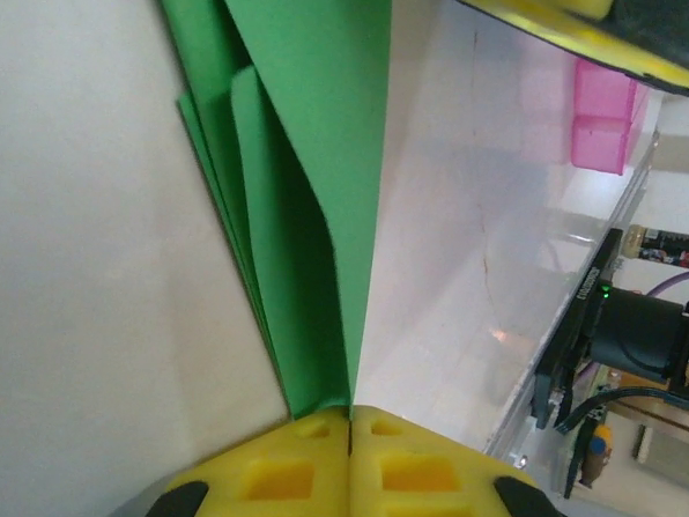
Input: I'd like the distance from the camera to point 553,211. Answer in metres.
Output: 0.216 metres
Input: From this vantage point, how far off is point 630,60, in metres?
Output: 0.059 metres
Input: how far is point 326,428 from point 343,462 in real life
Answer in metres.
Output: 0.013 metres
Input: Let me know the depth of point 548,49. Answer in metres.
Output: 0.151 metres
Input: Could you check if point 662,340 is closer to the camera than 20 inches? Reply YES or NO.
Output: YES
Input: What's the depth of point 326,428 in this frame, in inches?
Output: 3.2 inches
